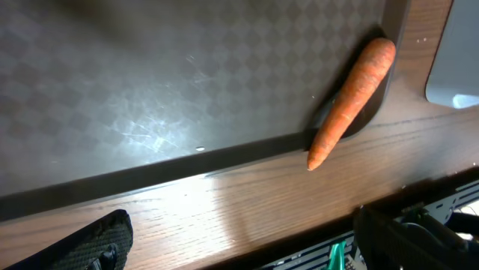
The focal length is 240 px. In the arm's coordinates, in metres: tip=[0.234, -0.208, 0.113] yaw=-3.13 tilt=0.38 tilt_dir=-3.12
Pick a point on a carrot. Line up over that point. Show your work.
Carrot: at (371, 67)
Spot straight below the gripper: (186, 116)
Offset right in the picture ≈ 0.156 m
Offset up in the picture ≈ 0.035 m
Picture right, in the arm's axes = (cos(yaw), sin(yaw)) = (cos(-3.13), sin(-3.13)) = (-1.000, -0.012)
Picture up, in the arm's axes = (-sin(yaw), cos(yaw)) = (0.012, -1.000)
Move = offset right × picture right + offset up × picture up = 0.156 × (-1.000, -0.012) + 0.035 × (0.012, -1.000) = (-0.156, -0.037) m
Target = tip + move = (0.234, -0.208) + (-0.156, -0.037) = (0.078, -0.245) m
Length of the move = √((-0.156)² + (-0.037)²) = 0.160 m
Already lined up (within 0.02 m)? 0.160 ≥ 0.02, so no
